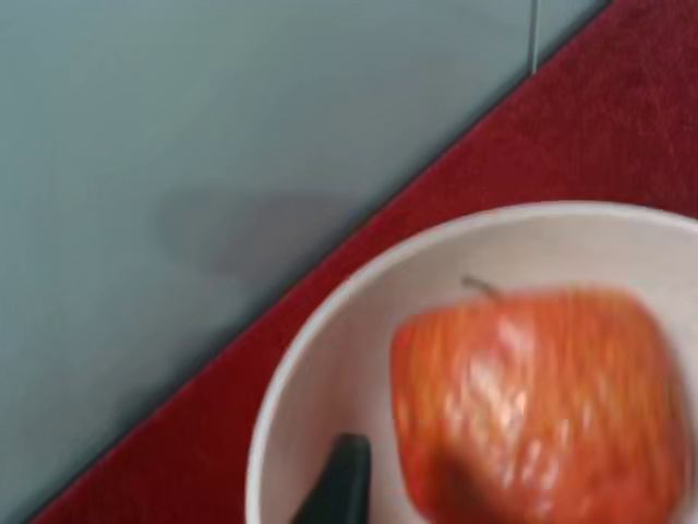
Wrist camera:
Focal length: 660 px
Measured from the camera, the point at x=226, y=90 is 20.8 cm away.
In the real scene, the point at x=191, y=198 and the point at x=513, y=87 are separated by 18.1 cm, point to point.
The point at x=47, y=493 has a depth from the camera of 24.5 cm.
